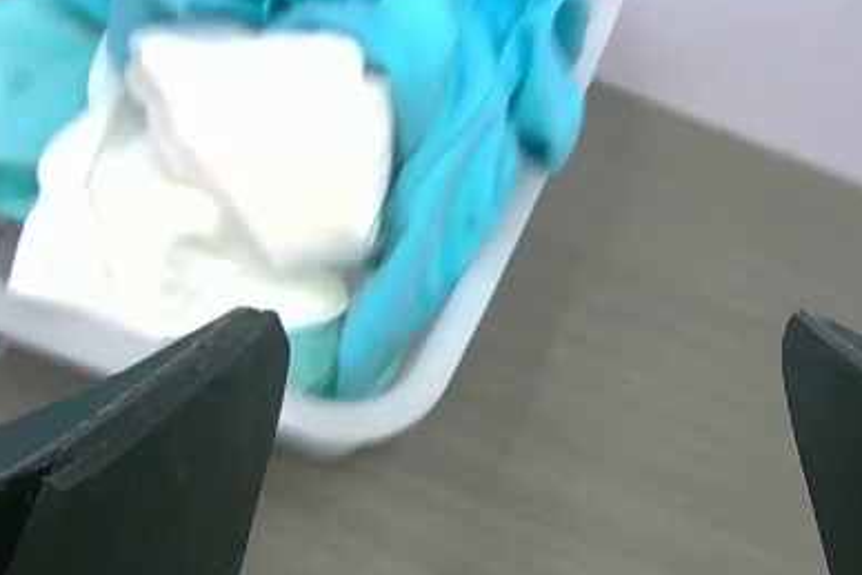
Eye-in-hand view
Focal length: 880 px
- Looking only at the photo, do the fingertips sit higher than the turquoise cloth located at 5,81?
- No.
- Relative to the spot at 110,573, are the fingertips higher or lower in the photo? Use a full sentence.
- The fingertips are higher in the photo.
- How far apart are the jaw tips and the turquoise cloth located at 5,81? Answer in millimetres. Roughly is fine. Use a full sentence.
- The gap between the jaw tips and the turquoise cloth located at 5,81 is about 301 millimetres.
